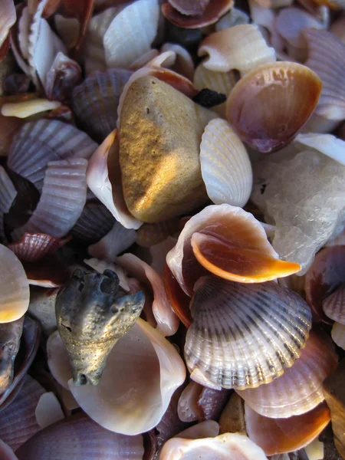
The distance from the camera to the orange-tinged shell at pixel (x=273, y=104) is 12.6cm.
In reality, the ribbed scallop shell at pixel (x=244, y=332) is 2.3cm wide.
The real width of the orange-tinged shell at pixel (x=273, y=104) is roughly 1.9cm.
